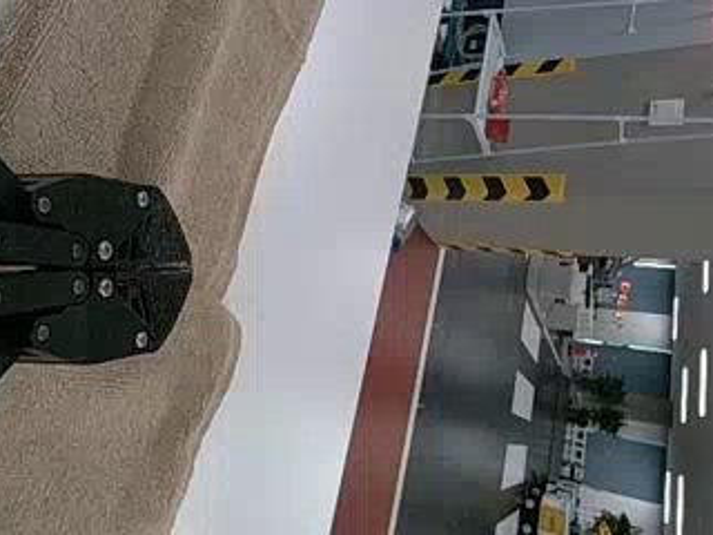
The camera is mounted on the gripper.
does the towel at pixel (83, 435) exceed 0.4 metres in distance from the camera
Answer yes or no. No
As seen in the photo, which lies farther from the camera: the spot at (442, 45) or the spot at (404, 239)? The farther one is the spot at (442, 45).
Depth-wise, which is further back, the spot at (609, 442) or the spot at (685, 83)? It would be the spot at (609, 442).
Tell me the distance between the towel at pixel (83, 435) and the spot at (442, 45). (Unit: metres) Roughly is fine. 2.9 metres or so.
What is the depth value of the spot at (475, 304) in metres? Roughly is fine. 4.2 metres.
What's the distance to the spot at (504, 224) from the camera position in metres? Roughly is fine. 2.6 metres from the camera.
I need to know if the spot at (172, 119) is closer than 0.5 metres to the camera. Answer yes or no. Yes
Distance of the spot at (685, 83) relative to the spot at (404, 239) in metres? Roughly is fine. ~1.3 metres
